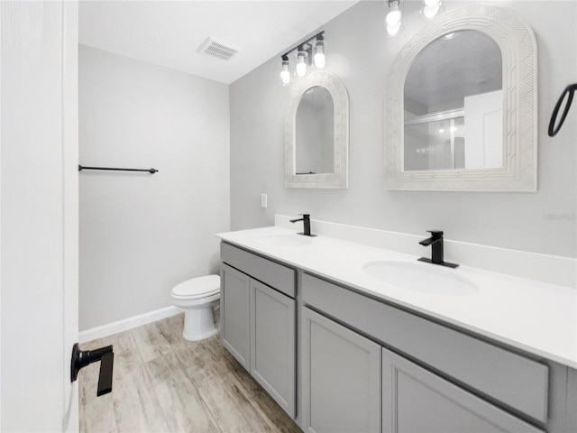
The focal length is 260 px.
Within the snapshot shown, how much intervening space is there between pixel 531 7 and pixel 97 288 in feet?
10.1

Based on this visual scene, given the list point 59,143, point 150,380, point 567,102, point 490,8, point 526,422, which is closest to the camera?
point 59,143

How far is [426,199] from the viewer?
1.31m

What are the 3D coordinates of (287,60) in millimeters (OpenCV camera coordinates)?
(-10, -1148, 1912)

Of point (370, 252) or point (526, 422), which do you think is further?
point (370, 252)

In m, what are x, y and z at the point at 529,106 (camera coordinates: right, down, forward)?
(0.93, -0.42, 1.00)

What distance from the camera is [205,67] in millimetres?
2387

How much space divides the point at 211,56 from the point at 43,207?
7.54 ft

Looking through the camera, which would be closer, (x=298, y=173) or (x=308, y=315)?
(x=308, y=315)

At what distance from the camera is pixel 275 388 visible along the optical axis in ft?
4.51

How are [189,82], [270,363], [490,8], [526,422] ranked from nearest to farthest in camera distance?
[526,422], [490,8], [270,363], [189,82]

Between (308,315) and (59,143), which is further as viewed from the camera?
(308,315)

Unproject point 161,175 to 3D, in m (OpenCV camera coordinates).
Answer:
(-1.17, -0.38, 2.39)

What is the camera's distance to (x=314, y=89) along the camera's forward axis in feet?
6.10

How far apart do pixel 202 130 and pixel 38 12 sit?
2433 mm

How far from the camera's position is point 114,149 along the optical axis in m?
2.15

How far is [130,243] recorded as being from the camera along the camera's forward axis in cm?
228

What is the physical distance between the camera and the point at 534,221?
102cm

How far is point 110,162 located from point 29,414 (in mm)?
2297

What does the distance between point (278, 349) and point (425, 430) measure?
730 mm

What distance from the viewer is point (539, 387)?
0.61 m

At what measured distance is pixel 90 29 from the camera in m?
1.82

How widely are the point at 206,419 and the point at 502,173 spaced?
188cm
